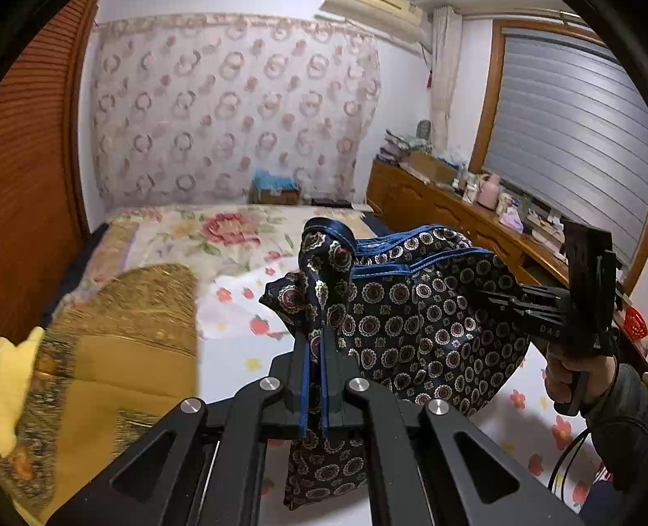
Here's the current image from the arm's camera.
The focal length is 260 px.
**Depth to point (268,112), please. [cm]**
163 centimetres.

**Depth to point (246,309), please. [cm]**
60 centimetres.

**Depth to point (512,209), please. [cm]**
121 centimetres.

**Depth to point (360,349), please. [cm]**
14 centimetres.

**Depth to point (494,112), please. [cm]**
139 centimetres.

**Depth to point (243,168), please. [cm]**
179 centimetres.

